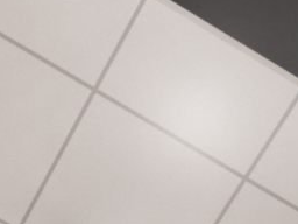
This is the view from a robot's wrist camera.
[INFO] the spot at pixel (175, 199) depth estimate (mm): 117
[INFO] lens-to-spot at pixel (292, 12) distance (mm): 883
[INFO] distance from camera to the spot at pixel (136, 128) (mm): 115
